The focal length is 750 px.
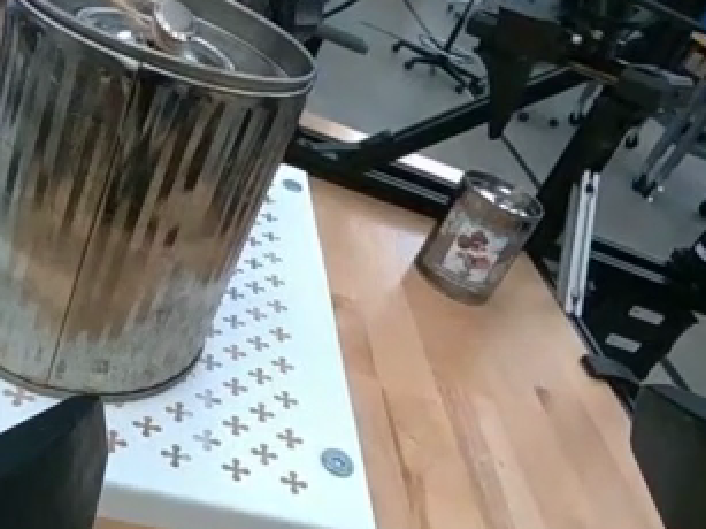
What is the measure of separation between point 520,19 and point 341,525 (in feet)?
1.47

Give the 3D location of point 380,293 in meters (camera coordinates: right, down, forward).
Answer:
(0.021, 0.024, 0.604)

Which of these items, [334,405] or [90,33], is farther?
[334,405]

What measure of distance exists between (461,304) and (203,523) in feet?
1.61

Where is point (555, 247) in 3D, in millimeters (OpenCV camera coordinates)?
(214, -18, 815)

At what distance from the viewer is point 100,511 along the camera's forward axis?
17.0 centimetres

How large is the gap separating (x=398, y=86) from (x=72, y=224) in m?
3.71

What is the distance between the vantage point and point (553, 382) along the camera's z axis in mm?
607

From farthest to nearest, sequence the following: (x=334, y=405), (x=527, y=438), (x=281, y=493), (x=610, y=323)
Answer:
(x=610, y=323) → (x=527, y=438) → (x=334, y=405) → (x=281, y=493)

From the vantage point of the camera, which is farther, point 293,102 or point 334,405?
point 334,405

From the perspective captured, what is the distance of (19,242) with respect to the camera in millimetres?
162

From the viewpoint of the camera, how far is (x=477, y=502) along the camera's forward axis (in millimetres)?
441

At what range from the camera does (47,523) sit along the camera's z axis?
0.08 m

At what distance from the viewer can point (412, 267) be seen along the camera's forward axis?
26.44 inches

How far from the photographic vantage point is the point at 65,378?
0.18 m

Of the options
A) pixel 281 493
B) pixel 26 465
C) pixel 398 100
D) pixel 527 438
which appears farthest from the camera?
pixel 398 100

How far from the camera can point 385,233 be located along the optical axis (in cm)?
70.5

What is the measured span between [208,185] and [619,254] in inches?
31.85

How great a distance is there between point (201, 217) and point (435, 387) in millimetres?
384

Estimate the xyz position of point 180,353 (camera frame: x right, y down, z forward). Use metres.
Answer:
(-0.046, 0.023, 0.194)

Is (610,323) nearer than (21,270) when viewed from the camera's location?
No

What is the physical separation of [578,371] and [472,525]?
25.6 cm

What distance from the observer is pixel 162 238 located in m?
0.16
